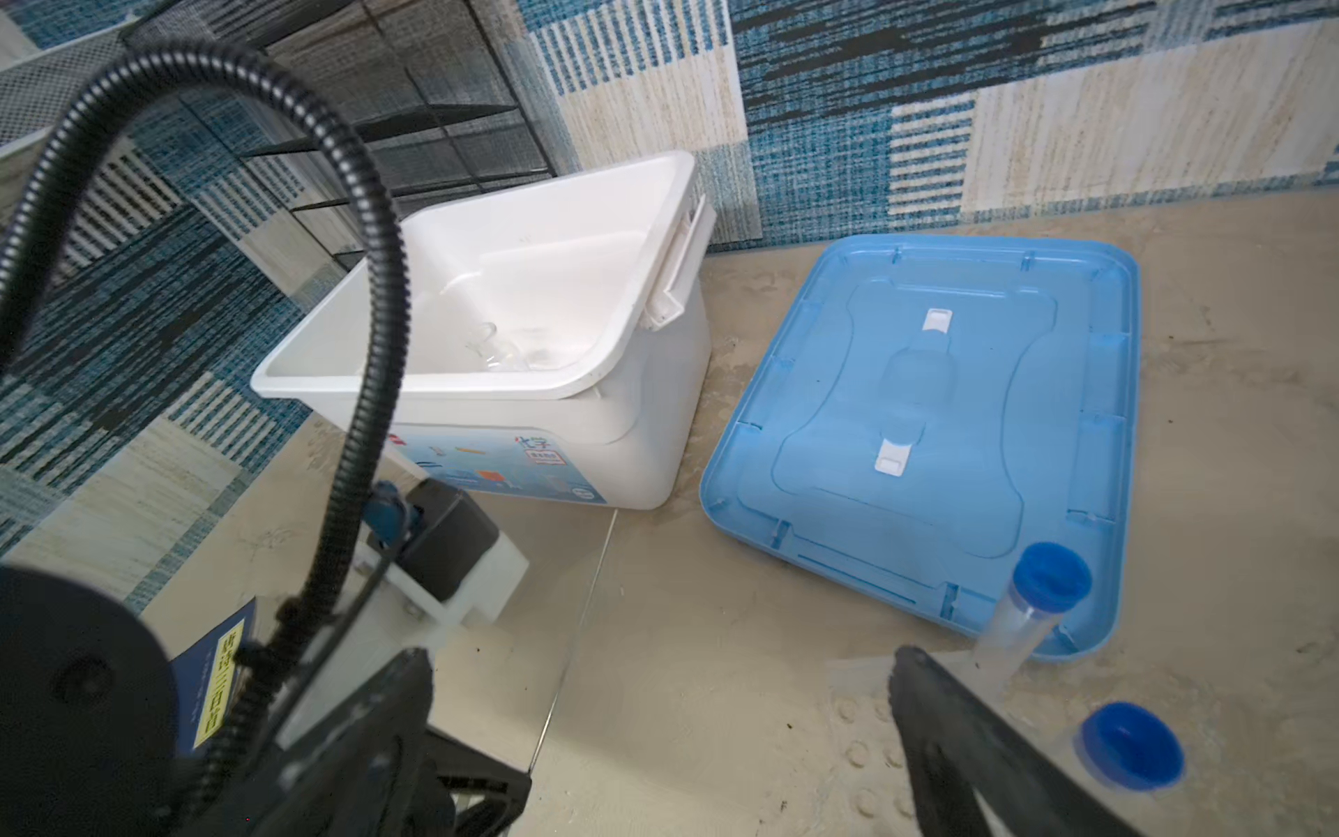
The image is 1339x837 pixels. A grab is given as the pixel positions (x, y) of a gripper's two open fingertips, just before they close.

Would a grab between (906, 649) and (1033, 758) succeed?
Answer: No

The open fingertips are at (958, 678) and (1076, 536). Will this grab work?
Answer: Yes

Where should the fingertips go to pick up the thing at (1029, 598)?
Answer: [[965, 571], [1095, 662]]

